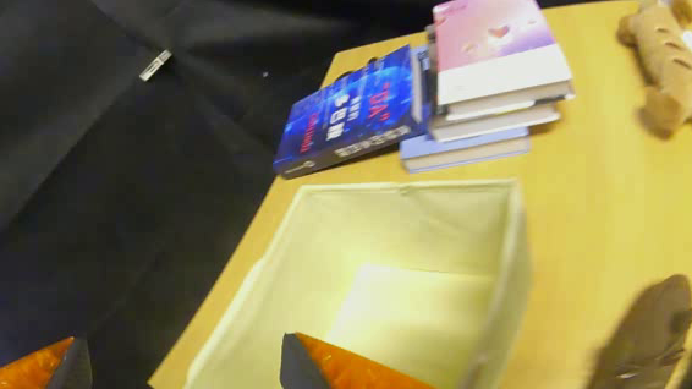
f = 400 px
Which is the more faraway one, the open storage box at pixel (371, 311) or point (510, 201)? The open storage box at pixel (371, 311)
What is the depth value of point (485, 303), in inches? ~15.0 inches
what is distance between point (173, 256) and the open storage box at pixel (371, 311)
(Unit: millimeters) ~652 millimeters
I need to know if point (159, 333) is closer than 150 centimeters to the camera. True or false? True
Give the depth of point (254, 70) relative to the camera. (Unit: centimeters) ~99.8 centimeters
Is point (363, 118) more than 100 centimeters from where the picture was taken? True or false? False
